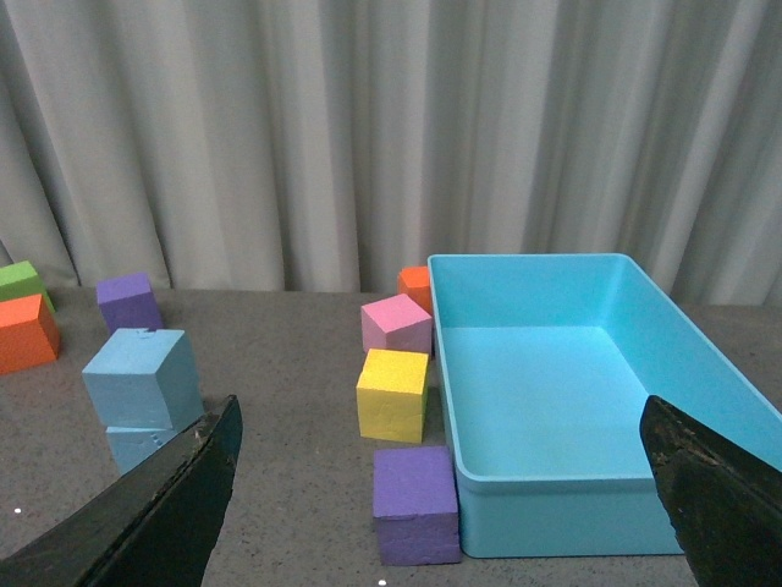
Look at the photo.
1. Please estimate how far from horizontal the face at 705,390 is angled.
87°
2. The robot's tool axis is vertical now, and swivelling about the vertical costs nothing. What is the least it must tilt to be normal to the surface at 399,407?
87°
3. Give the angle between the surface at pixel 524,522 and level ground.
86°
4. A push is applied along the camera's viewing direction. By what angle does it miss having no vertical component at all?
29°
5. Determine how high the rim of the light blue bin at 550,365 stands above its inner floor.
10 centimeters
